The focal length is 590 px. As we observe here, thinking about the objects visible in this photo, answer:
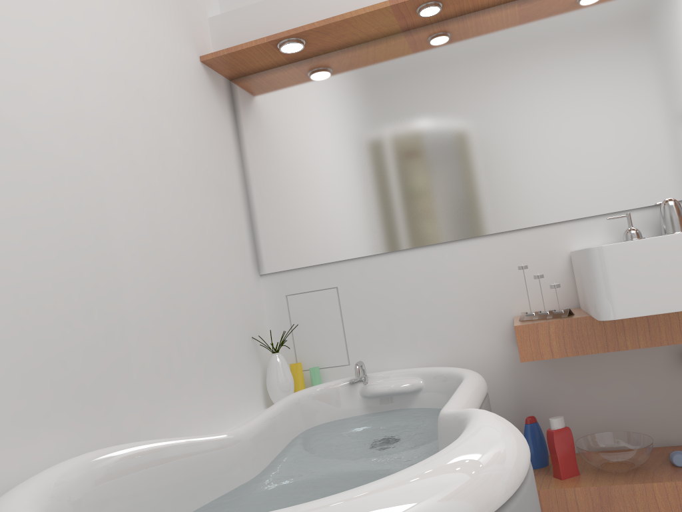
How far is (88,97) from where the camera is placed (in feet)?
5.53

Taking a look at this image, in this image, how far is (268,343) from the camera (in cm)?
257

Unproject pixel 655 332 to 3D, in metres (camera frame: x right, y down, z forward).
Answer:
(0.98, 0.24, 1.85)

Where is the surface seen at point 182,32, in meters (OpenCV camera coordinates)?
(-0.62, -0.87, 2.30)

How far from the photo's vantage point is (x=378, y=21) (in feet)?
7.54

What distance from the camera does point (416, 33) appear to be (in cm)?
242

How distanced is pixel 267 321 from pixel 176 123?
936 millimetres

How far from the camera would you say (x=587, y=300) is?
193 centimetres

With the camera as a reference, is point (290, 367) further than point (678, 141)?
Yes

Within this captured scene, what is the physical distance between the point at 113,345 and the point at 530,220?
1561 millimetres

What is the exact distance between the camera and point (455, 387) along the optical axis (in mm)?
2100

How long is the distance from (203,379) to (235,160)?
1004mm

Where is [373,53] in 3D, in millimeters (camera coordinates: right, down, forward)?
(135, -849, 2472)

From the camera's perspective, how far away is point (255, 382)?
7.82 ft

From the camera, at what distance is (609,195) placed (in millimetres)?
2211

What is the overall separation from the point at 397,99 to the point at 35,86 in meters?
1.40

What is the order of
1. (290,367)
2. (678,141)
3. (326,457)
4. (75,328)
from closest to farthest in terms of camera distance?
(75,328) → (326,457) → (678,141) → (290,367)

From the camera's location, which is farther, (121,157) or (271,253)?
(271,253)

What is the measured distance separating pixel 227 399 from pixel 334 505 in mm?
1483

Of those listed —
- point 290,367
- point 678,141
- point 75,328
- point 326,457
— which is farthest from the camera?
point 290,367

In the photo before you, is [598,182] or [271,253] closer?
[598,182]

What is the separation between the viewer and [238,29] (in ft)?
8.22

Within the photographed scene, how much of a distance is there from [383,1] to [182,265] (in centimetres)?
129
